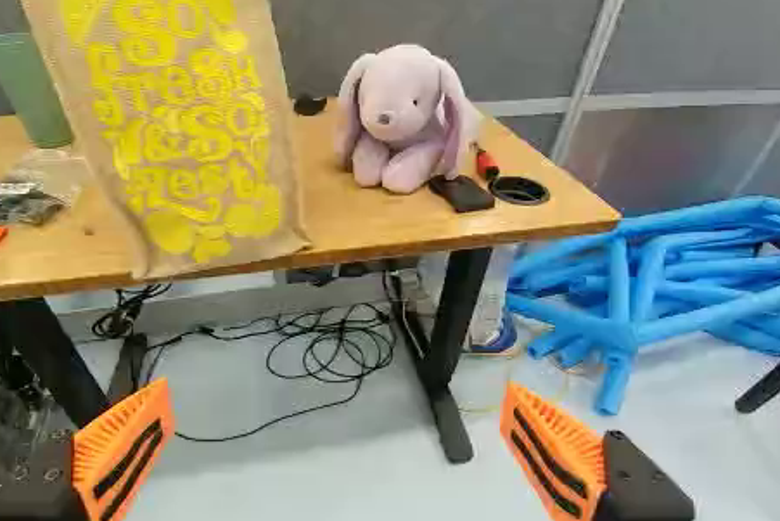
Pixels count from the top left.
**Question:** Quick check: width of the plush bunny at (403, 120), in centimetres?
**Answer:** I'd say 19.1 cm.

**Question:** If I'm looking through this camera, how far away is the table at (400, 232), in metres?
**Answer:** I'd estimate 0.554 m.

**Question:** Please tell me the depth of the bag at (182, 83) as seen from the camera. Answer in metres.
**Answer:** The depth is 0.383 m.

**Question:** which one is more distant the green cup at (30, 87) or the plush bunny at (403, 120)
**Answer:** The green cup, by depth.

